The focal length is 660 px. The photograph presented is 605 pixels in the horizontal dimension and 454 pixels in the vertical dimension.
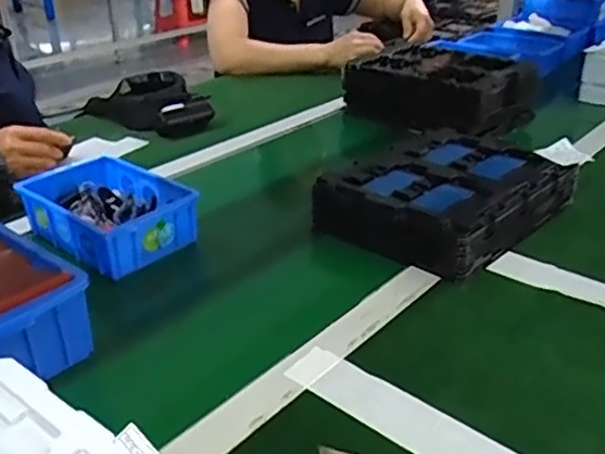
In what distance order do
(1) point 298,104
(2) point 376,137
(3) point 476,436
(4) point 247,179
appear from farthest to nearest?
(4) point 247,179, (1) point 298,104, (2) point 376,137, (3) point 476,436

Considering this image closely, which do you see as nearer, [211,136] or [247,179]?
[211,136]

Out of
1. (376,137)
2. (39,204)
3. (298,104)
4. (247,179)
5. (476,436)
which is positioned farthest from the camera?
(247,179)

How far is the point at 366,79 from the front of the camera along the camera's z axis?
1.169m

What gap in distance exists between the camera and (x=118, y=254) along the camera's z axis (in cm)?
70.8

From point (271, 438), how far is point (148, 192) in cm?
42.3

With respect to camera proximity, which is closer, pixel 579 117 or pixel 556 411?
pixel 556 411

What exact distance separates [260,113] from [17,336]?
936 mm

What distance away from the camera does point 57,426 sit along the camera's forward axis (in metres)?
0.401

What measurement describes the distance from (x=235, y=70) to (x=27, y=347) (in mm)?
1040

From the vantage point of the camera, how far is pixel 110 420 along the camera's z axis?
76.7 centimetres

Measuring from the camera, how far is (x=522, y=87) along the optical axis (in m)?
1.131

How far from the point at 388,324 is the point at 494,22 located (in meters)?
1.223

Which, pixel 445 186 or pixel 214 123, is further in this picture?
pixel 214 123

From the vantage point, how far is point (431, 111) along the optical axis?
1.116 m

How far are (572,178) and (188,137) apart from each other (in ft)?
2.042

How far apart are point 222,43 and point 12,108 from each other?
19.46 inches

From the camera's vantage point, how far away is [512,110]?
112.7 cm

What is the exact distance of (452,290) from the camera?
2.279ft

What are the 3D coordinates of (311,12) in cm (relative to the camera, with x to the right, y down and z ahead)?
(2.2, -53.0, 162.6)

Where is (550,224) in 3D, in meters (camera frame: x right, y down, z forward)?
(0.306, -0.003, 0.813)

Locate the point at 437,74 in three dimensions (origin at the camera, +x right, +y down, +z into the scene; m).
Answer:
(0.227, -0.258, 1.111)

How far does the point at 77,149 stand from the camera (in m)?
1.063
